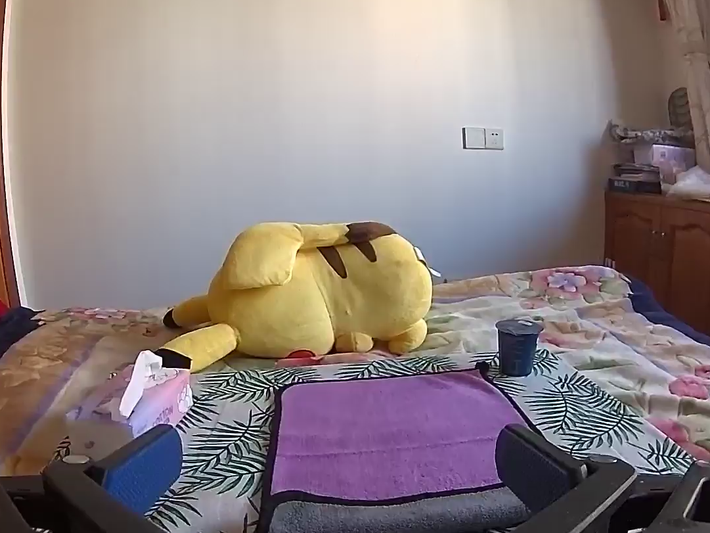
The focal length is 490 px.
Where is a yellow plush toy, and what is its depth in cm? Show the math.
Position in the image: (332, 294)
Edges: (293, 223), (303, 355)
Apparent size = √((303 - 293)² + (355 - 223)²) = 132 px
Actual size ≈ 22.4 cm
Depth = focal length · actual size / apparent size = 490 · 22.4 / 132 = 83.2 cm
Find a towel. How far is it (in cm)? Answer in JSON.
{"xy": [391, 439], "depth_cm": 50.5}
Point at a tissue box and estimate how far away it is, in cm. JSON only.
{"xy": [157, 403], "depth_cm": 50.1}
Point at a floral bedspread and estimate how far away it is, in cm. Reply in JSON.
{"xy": [634, 360], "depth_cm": 71.6}
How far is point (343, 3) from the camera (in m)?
1.582
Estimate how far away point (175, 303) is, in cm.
184.0
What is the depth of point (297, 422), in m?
0.546
